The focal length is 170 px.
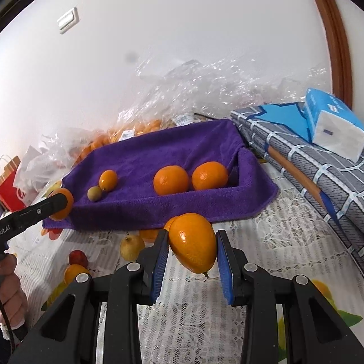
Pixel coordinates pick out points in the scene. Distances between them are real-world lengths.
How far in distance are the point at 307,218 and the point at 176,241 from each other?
136mm

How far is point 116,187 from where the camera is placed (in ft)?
0.890

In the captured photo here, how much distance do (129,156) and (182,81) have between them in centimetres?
24.2

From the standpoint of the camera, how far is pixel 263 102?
34.1cm

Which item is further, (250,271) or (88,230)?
(88,230)

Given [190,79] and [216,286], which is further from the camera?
[190,79]

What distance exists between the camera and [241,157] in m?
0.194

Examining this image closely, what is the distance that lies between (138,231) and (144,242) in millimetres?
32

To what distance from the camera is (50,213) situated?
142mm

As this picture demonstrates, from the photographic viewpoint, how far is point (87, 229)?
0.693 ft

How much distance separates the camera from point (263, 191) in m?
0.170

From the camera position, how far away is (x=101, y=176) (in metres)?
0.263

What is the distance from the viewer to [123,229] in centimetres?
19.4

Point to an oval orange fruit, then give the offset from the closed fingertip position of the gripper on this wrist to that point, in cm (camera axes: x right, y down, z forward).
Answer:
[193, 246], offset (-0.2, -0.5, -3.0)

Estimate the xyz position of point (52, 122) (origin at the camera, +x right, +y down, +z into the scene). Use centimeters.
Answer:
(-53.8, -25.1, 53.1)

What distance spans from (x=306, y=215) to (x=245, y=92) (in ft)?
1.117

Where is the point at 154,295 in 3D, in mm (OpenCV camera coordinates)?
(-13, 51, 64)
